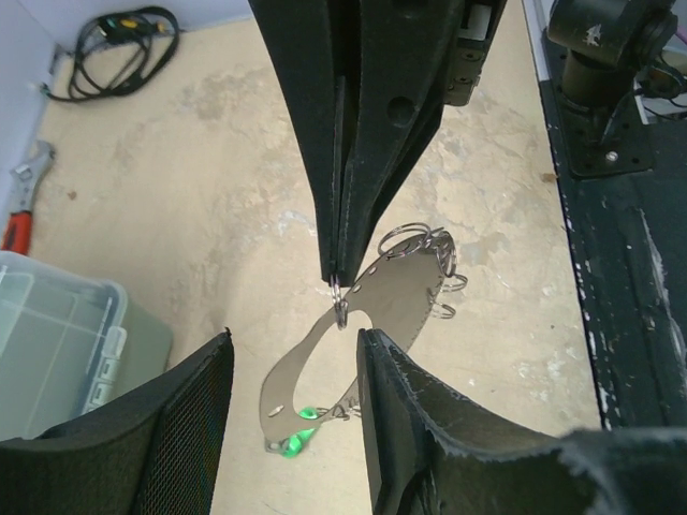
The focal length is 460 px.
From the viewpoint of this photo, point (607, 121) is 446 mm away.
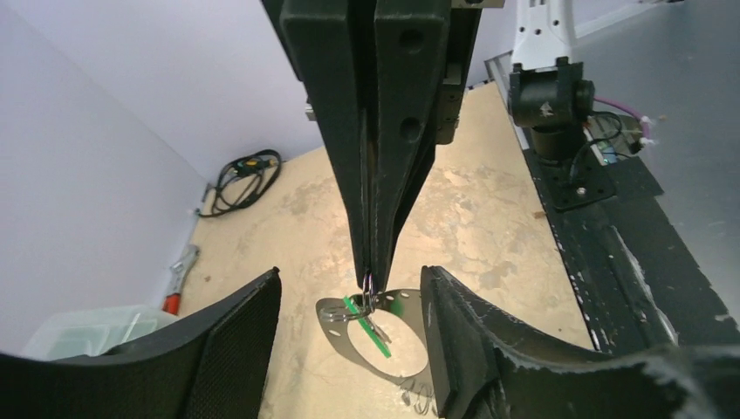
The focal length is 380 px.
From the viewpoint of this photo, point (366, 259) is 165 mm away.
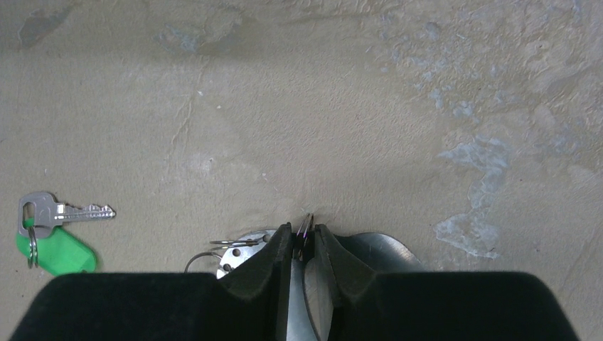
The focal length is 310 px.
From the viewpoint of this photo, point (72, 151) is 164 mm away.
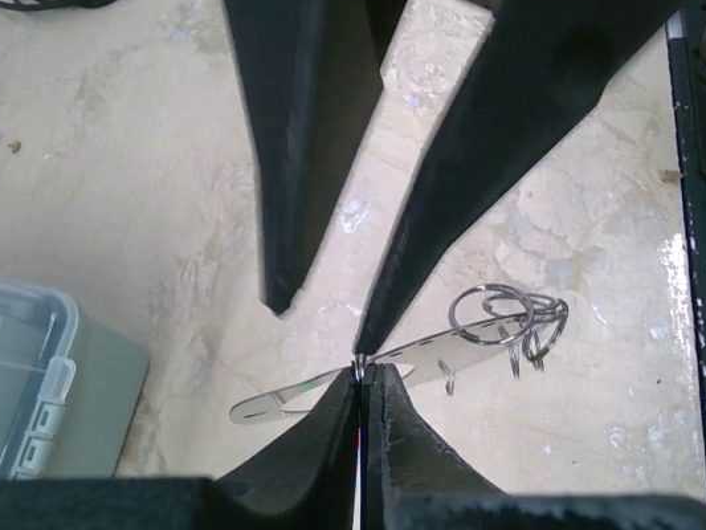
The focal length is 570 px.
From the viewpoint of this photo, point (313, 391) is 419 mm away.
